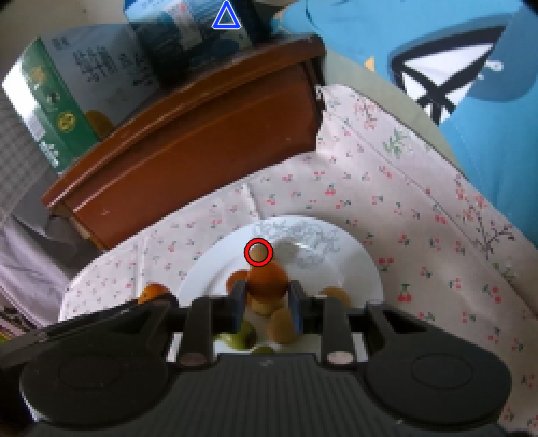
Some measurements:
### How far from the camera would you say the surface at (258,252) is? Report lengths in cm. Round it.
23

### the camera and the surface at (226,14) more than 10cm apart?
yes

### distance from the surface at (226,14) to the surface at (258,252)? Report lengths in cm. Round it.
43

